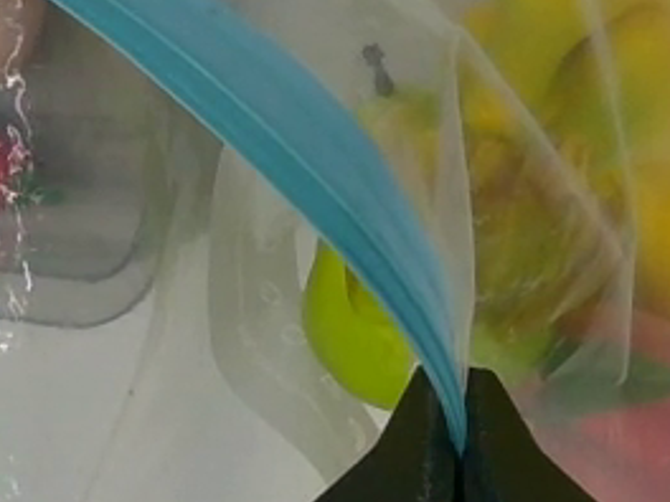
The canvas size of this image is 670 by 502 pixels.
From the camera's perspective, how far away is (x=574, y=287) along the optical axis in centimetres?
31.0

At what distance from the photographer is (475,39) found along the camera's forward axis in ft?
1.08

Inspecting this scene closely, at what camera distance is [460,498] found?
3.73 inches

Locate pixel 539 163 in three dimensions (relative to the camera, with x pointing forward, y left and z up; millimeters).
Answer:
(314, -66, 28)

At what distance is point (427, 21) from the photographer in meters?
0.34

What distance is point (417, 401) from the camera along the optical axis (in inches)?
4.87

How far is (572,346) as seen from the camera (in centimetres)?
31.0

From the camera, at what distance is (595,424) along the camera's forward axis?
0.31 metres

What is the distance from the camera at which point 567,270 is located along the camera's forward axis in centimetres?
31.0

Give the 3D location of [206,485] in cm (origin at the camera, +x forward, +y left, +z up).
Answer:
(42.4, 5.2, -9.8)

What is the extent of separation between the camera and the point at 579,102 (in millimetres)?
319

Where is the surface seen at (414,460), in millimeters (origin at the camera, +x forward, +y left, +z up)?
(103, -8, -22)
